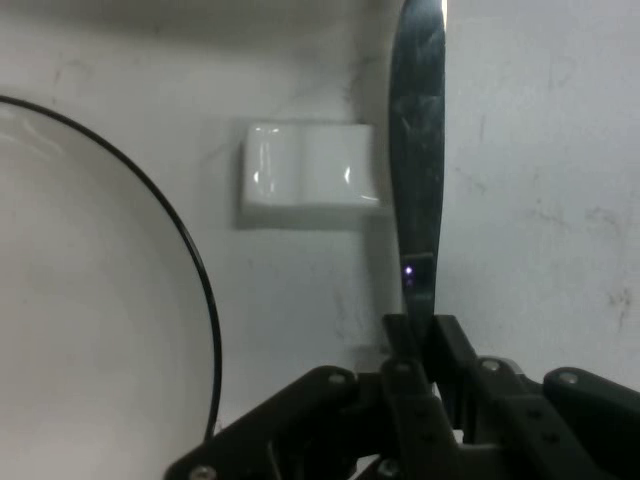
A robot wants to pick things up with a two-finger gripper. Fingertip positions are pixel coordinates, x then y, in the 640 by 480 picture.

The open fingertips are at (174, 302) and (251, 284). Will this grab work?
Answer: Yes

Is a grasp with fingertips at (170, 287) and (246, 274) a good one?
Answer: Yes

